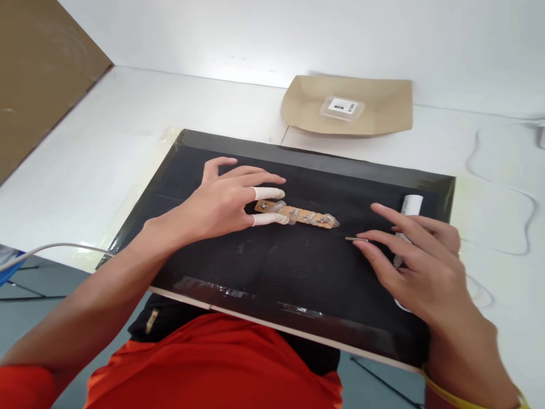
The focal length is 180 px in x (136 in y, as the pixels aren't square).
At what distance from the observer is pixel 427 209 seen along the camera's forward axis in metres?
0.278

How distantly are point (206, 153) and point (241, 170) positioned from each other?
0.132 metres

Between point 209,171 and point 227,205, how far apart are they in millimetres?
69

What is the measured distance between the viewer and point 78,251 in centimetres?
24.4

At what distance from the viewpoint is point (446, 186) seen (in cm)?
28.8

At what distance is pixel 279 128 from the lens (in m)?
0.307

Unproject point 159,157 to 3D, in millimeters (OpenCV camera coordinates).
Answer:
(-196, -107, 285)

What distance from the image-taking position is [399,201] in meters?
0.280

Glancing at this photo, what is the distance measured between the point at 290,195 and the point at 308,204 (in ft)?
0.108

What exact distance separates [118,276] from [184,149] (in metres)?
0.257

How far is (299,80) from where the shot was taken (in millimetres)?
291

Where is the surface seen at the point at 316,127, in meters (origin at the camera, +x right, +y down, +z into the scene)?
(0.074, -0.174, 0.308)

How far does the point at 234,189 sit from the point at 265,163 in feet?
0.446

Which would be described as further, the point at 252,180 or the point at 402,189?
the point at 402,189

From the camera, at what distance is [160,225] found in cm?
16.5

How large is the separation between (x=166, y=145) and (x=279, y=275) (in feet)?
1.095

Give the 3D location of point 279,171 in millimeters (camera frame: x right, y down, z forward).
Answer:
(9, -70, 281)

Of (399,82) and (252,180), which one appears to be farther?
(399,82)

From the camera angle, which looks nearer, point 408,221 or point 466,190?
point 408,221

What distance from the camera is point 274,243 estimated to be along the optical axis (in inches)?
9.99

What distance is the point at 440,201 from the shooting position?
0.925 feet
